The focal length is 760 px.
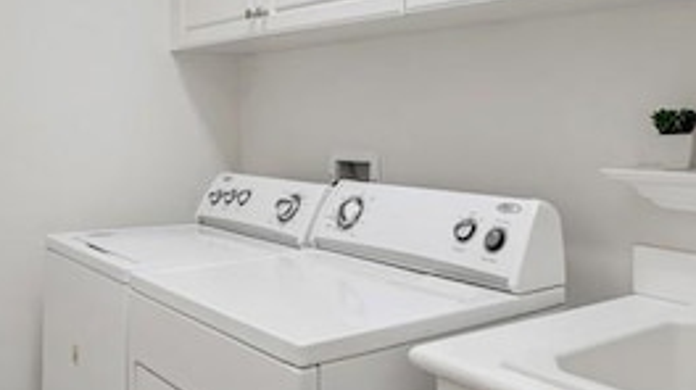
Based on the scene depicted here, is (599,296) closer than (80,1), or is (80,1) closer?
(599,296)

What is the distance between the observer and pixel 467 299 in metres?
1.44

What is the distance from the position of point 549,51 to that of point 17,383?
73.1 inches

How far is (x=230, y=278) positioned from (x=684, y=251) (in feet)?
3.00

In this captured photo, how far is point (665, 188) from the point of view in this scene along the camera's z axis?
139cm

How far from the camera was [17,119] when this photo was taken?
7.59 ft

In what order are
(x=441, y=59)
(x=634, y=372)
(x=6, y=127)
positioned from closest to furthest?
(x=634, y=372) → (x=441, y=59) → (x=6, y=127)

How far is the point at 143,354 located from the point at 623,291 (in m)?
1.01

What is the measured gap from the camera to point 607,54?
157cm

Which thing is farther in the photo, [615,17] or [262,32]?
[262,32]

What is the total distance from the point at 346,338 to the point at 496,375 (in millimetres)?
255

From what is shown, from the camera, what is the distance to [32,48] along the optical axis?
232cm

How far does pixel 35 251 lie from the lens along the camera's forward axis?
94.3 inches

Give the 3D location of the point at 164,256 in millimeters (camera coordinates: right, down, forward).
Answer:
(-451, 145, 1919)

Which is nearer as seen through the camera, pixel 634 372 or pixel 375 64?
pixel 634 372

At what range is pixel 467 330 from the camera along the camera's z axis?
4.48 feet

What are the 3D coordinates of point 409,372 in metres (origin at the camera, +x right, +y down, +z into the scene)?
(0.10, 0.29, 1.30)

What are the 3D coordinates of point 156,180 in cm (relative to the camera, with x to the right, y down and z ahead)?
(-65, -6, 260)

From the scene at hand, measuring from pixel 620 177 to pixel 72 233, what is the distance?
164cm

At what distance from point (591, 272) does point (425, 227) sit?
1.20ft

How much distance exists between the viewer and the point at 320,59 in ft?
7.82

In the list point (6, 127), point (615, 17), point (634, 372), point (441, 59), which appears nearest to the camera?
point (634, 372)

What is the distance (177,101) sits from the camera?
2.62 meters
